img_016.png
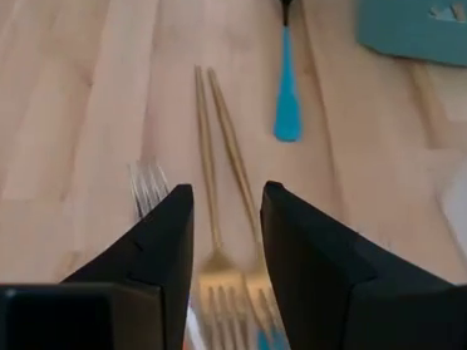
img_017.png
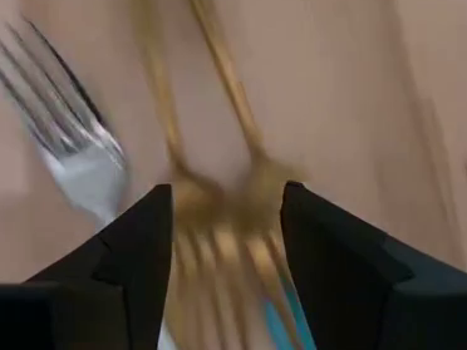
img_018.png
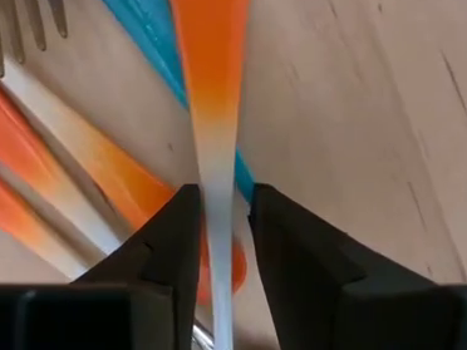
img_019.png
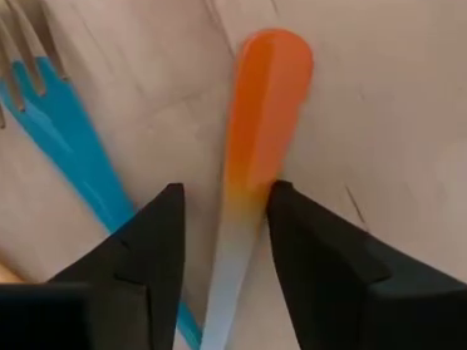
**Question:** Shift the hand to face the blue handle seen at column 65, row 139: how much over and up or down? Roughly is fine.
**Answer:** left by 0.04 m; up by 0.01 m

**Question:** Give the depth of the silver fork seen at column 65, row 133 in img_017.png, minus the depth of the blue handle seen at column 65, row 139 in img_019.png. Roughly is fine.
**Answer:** 0.04 m

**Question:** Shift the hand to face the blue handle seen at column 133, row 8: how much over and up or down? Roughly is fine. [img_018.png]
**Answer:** left by 0.03 m; up by 0.05 m

